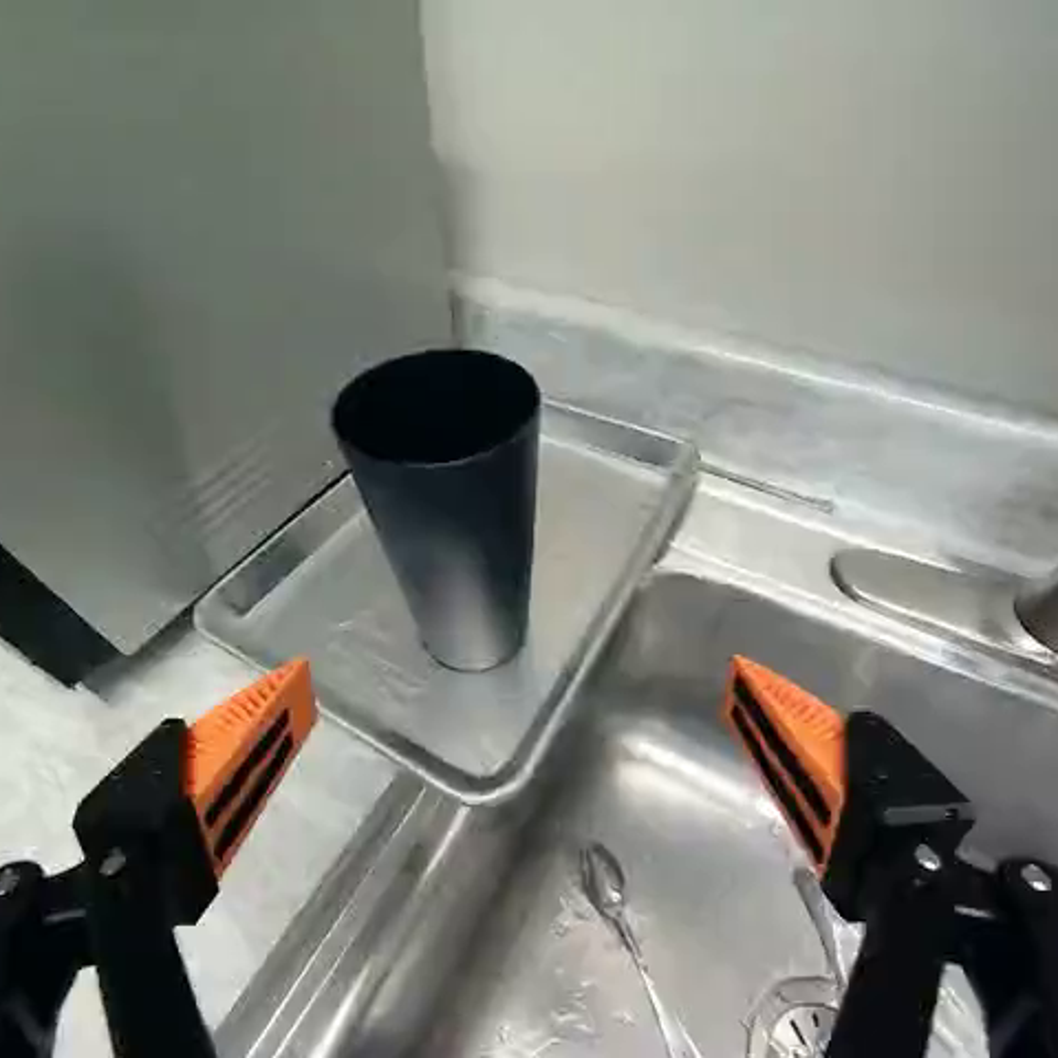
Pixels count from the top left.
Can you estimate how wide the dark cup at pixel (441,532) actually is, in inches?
3.0 inches

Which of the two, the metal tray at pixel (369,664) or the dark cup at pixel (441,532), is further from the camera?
The metal tray

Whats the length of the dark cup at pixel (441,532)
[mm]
159 millimetres

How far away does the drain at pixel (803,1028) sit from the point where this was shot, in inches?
14.7 inches

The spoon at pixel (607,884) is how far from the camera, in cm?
42.3 centimetres

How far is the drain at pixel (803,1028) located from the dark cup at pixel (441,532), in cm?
45.5 centimetres

